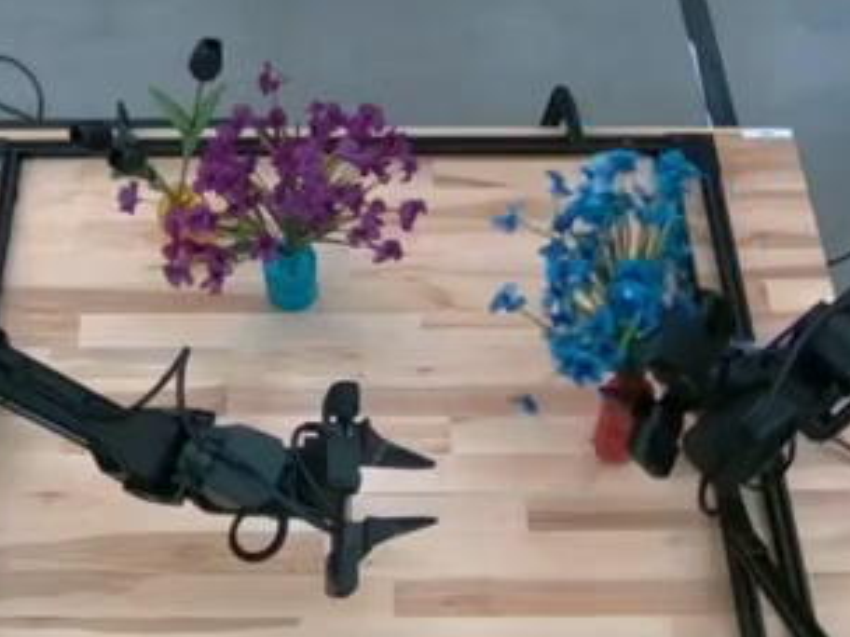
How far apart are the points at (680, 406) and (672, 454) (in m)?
0.04
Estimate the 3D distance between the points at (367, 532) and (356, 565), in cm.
3.1
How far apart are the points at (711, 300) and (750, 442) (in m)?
0.19
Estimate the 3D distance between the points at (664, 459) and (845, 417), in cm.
15.7
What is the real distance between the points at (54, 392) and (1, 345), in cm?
5.7
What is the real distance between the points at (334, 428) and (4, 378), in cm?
26.4
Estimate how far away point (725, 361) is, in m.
0.76
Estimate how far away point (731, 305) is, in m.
0.84
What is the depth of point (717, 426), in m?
0.69
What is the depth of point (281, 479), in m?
0.76
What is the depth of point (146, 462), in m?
0.75
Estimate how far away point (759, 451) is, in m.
0.66
